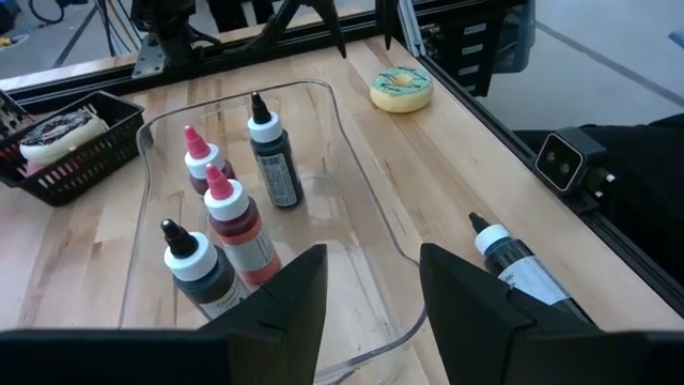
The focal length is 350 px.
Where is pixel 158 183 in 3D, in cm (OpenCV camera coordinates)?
(-21.9, -1.4, 40.4)

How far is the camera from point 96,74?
58.9 centimetres

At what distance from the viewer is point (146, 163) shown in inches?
16.96

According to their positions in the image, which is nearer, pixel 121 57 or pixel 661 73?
pixel 121 57

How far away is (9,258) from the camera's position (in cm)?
34.7

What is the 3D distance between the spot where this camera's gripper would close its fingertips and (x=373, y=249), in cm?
20.5

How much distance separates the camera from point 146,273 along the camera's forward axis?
0.319 m

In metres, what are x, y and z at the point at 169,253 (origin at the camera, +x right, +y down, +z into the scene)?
(-0.105, 0.035, 0.206)

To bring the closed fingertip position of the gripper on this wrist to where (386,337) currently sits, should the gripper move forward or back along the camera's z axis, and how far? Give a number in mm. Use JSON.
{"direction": "forward", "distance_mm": 148}

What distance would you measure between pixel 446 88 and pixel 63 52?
3.789m

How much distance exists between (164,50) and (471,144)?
49.6 centimetres

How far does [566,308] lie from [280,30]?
557 millimetres

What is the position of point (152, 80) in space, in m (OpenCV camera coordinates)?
(-0.318, -0.189, 0.566)

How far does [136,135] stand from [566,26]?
111.45 inches

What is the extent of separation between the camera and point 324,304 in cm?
9.5

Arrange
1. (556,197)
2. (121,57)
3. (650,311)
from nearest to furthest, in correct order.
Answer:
(650,311) → (556,197) → (121,57)

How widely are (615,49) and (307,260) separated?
2.727 metres

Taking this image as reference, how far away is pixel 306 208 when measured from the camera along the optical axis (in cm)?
35.5

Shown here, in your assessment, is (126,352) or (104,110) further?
(104,110)

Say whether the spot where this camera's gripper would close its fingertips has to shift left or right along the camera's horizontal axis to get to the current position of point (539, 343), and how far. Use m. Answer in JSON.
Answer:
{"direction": "right", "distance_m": 0.020}

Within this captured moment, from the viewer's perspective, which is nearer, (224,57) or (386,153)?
(386,153)

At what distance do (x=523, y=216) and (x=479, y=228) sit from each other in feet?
0.192

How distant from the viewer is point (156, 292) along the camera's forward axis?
30.3 centimetres

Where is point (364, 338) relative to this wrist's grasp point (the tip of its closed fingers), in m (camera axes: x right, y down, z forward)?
(0.005, 0.088, 0.148)

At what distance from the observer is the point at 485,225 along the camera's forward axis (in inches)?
11.50

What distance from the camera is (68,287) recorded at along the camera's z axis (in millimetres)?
316

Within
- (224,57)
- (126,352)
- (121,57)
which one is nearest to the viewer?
(126,352)
